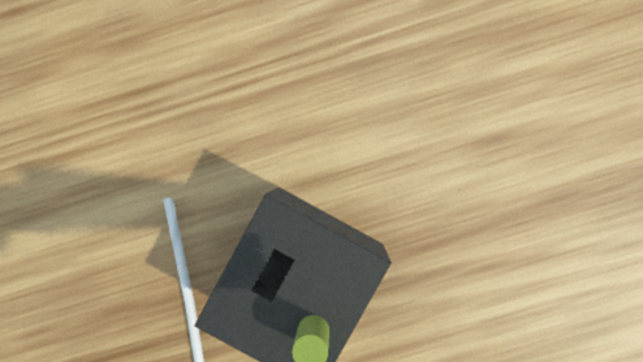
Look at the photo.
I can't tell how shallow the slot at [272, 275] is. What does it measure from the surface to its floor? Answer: 1.9cm
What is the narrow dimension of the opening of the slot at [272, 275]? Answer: 1.0cm
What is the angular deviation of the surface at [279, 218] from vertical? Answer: 90 deg
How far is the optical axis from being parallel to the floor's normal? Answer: 3 deg
